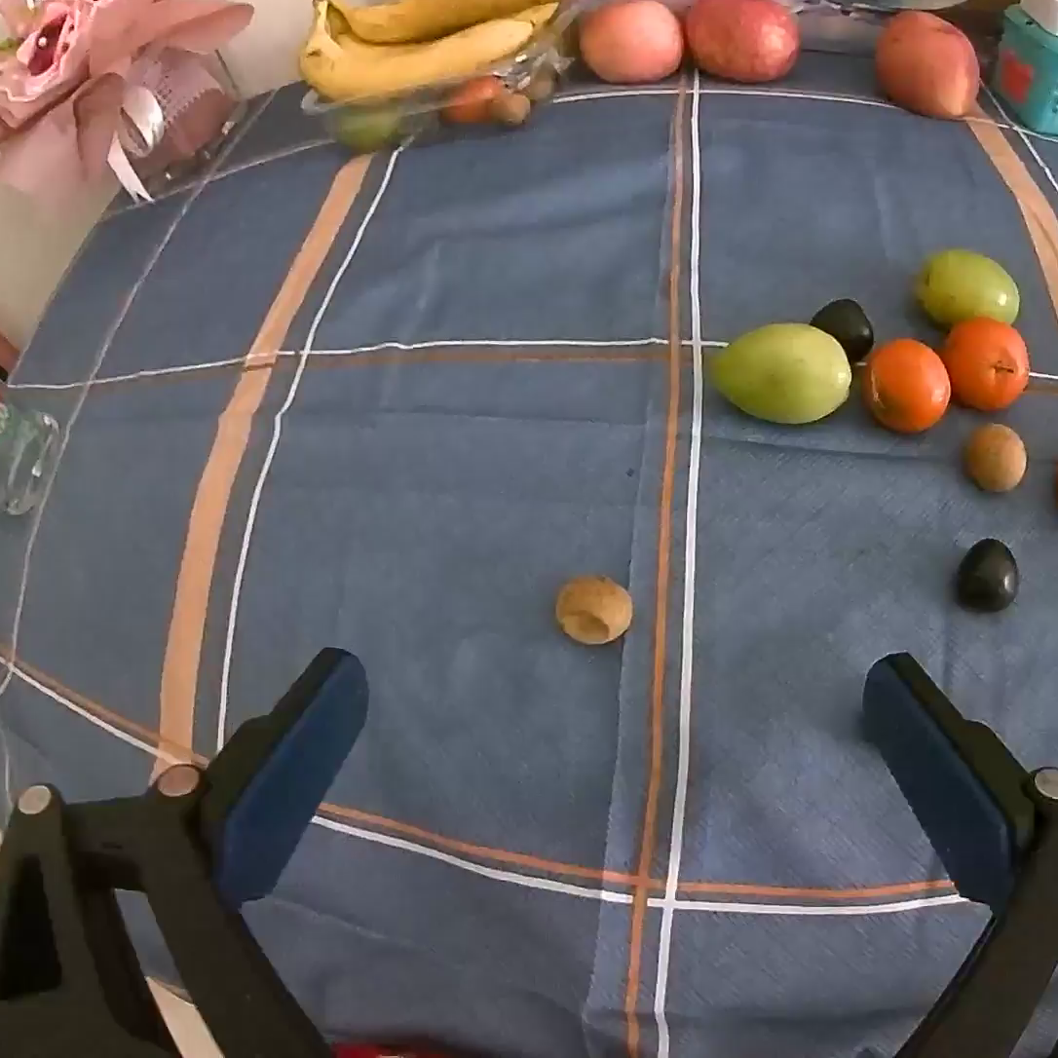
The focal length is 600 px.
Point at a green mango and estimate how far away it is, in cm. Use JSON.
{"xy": [786, 374], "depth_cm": 20.9}
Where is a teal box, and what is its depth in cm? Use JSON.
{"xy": [1046, 88], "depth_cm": 27.1}
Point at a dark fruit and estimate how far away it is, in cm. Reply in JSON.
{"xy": [987, 576], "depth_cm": 18.1}
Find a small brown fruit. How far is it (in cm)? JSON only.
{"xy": [992, 457], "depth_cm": 19.8}
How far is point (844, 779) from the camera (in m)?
0.17
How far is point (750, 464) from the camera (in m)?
0.23
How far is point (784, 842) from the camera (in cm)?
16.6
